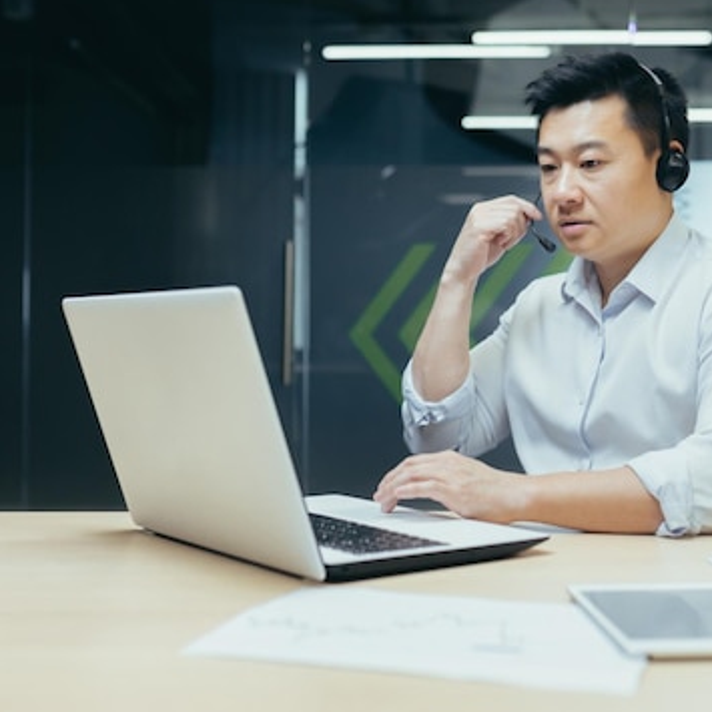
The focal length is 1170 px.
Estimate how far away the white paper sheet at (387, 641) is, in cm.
92.9
